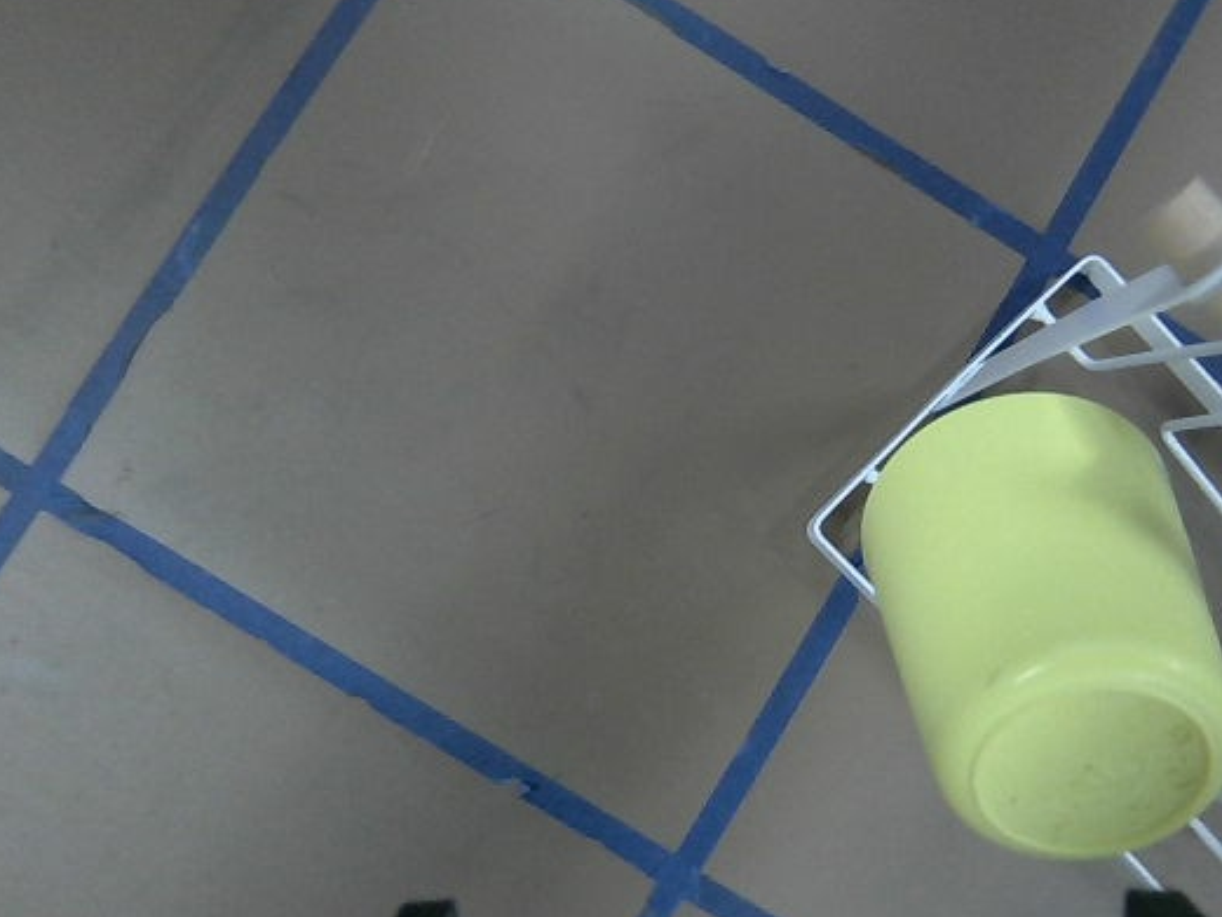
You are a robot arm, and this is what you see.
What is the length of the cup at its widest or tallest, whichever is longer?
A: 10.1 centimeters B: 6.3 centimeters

A

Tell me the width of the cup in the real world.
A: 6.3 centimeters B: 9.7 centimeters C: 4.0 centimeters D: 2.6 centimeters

A

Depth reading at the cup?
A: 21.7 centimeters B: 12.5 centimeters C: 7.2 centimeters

A

